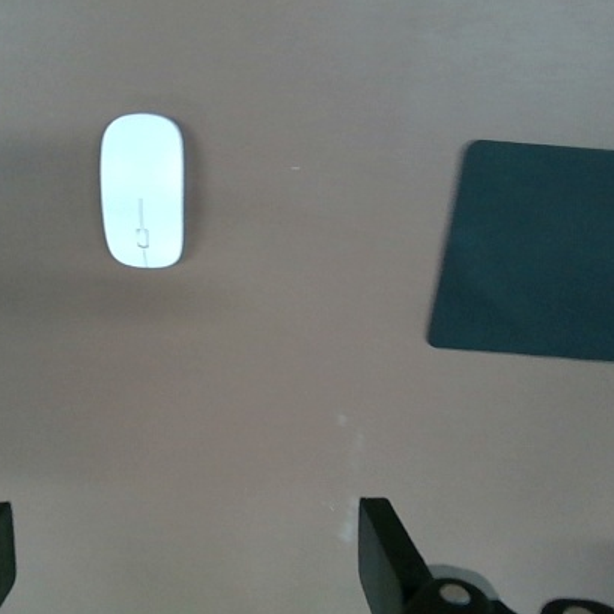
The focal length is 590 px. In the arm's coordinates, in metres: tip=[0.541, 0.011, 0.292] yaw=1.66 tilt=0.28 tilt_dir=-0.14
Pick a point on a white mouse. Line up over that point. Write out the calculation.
White mouse: at (142, 146)
Spot straight below the gripper: (236, 231)
Offset right in the picture ≈ -0.065 m
Offset up in the picture ≈ 0.066 m
Picture right, in the arm's axes = (cos(yaw), sin(yaw)) = (cos(1.66), sin(1.66)) = (-0.089, 0.996)
Picture up, in the arm's axes = (-sin(yaw), cos(yaw)) = (-0.996, -0.089)
Move = offset right * picture right + offset up * picture up = -0.065 * (-0.089, 0.996) + 0.066 * (-0.996, -0.089) = (-0.060, -0.071) m
New position = tip + move = (0.541, 0.011) + (-0.060, -0.071) = (0.481, -0.060) m
Length of the move = sqrt((-0.060)^2 + (-0.071)^2) = 0.093 m
Lined up before the move (within 0.02 m)? 0.093 >= 0.02, so no
